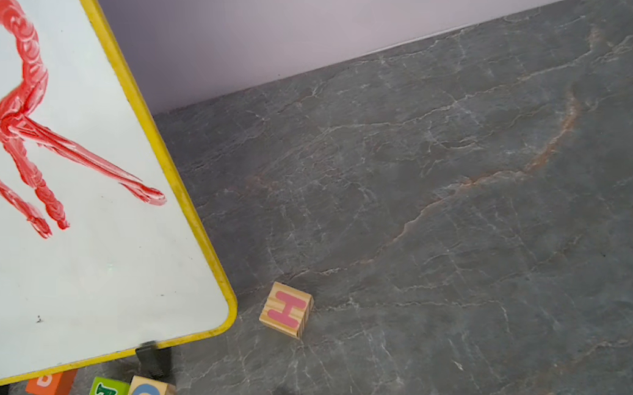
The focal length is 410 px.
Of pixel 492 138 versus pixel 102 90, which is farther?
pixel 492 138

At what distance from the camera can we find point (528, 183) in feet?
1.079

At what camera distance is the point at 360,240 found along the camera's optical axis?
323mm

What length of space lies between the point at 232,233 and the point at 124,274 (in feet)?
0.364

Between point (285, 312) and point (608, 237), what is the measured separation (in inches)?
8.58

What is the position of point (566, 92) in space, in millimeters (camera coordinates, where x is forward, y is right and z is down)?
(364, 191, -74)

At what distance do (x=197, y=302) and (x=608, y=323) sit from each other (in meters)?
0.255

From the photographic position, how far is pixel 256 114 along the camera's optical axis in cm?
40.4

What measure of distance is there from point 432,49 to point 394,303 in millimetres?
232

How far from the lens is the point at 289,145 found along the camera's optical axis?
380 mm

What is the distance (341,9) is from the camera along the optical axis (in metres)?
0.393

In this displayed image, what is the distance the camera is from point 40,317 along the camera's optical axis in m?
0.252

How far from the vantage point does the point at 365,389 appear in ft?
0.878

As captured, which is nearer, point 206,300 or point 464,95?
point 206,300

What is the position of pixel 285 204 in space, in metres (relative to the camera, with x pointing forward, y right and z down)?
(0.349, -0.028, 0.006)

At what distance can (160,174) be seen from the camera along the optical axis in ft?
0.704

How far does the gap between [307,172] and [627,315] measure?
9.11 inches

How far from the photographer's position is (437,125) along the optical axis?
0.367 m

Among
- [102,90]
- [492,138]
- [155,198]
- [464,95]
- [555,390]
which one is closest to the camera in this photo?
[102,90]

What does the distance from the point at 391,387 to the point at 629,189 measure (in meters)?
0.207

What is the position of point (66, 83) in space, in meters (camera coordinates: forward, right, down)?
(0.187, -0.120, -0.051)

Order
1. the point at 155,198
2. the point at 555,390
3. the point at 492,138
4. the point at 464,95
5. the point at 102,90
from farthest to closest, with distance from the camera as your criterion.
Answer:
the point at 464,95
the point at 492,138
the point at 555,390
the point at 155,198
the point at 102,90

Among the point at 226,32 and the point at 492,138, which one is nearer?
the point at 492,138
